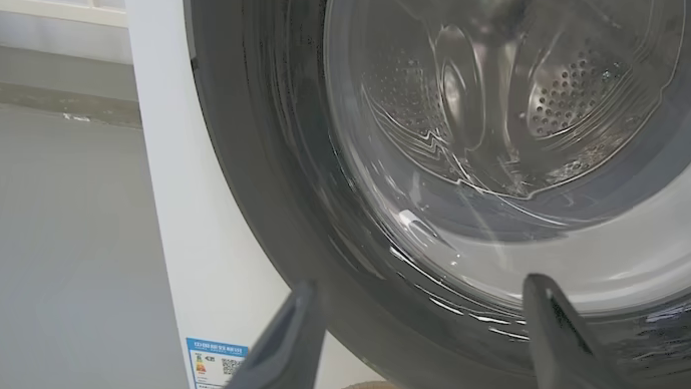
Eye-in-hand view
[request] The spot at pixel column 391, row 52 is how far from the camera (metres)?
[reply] roughly 0.388 m
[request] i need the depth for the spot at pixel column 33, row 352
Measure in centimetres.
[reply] roughly 67.8 cm
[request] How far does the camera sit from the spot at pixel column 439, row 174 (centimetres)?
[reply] roughly 43.0 cm
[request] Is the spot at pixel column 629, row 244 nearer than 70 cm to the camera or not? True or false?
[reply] true
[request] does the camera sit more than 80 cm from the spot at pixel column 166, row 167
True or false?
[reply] false
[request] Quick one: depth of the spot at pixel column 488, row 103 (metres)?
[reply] roughly 0.402 m
